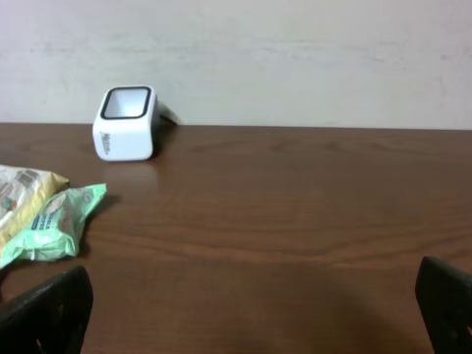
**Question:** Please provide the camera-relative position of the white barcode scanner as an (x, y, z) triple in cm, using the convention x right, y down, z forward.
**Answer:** (-18.0, -8.4, 47.7)

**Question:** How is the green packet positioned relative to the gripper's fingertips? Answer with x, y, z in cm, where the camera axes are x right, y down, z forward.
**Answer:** (-19.3, 2.8, 21.0)

